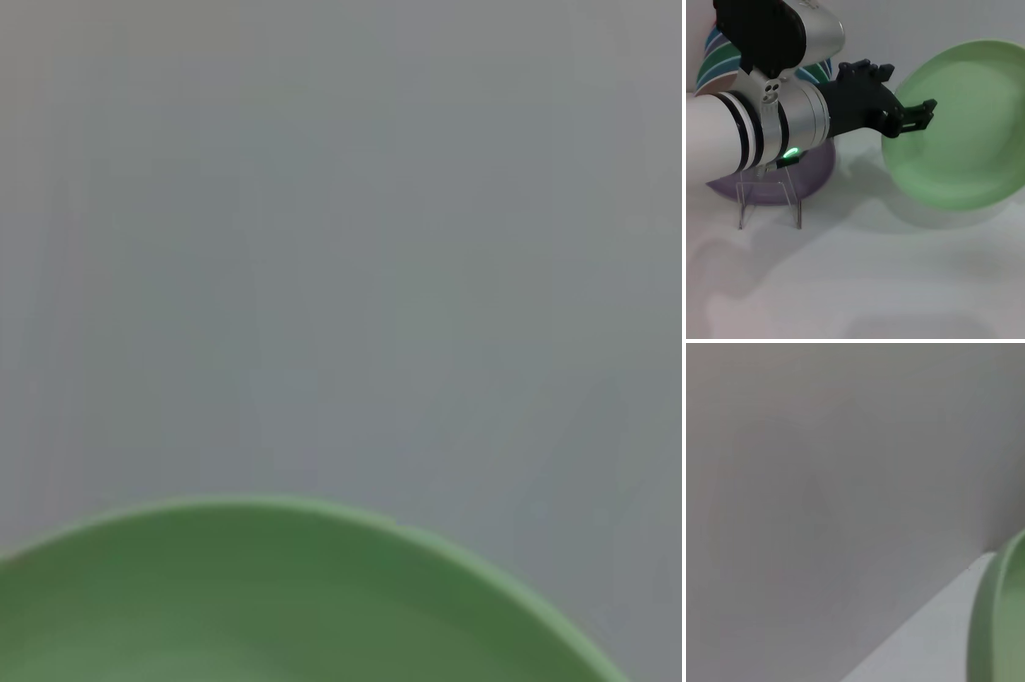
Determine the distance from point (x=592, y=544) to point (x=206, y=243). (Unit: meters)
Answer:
About 0.165 meters.
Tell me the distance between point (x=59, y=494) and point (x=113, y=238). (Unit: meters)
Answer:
About 0.096 meters, straight-line.
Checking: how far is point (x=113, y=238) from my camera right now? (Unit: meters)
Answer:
Estimated at 0.520 meters.
